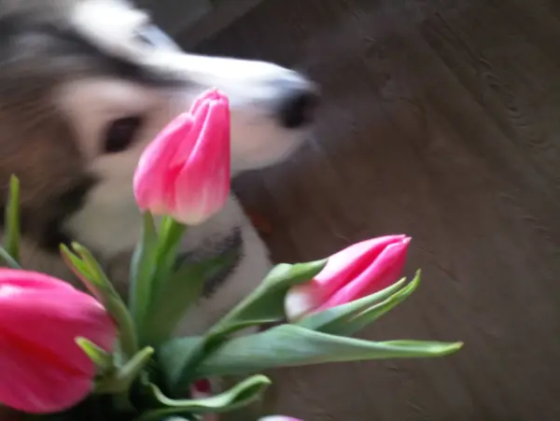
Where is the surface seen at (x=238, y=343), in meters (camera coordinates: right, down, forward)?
(-0.03, 0.08, 0.41)

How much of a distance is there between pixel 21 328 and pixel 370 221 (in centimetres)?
105

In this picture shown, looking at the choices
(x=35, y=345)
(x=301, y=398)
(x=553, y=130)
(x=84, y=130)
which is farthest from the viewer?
(x=553, y=130)

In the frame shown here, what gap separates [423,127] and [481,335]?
458 millimetres

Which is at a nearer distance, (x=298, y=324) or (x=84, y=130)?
(x=298, y=324)

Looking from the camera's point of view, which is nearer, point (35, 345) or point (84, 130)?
point (35, 345)

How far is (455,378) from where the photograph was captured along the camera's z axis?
1159mm

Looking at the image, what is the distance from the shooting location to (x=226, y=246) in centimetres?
90

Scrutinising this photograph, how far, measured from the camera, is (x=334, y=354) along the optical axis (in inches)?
14.7

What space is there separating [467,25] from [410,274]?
24.5 inches

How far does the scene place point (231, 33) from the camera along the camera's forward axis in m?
1.53

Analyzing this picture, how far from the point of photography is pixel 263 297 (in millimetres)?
424

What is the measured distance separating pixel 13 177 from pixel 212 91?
16 cm

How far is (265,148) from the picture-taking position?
773 mm

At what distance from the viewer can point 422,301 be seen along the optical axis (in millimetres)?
1226

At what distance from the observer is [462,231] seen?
129cm

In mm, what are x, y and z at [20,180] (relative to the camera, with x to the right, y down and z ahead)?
(-281, -32, 703)

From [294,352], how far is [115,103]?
416 mm

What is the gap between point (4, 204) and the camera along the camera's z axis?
0.67 meters

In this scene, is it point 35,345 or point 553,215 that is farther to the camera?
point 553,215

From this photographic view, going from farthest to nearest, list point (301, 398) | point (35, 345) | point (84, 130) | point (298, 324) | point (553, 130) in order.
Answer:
1. point (553, 130)
2. point (301, 398)
3. point (84, 130)
4. point (298, 324)
5. point (35, 345)

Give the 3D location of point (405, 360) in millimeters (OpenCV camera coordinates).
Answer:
(224, 268, 1160)

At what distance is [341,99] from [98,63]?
83 cm
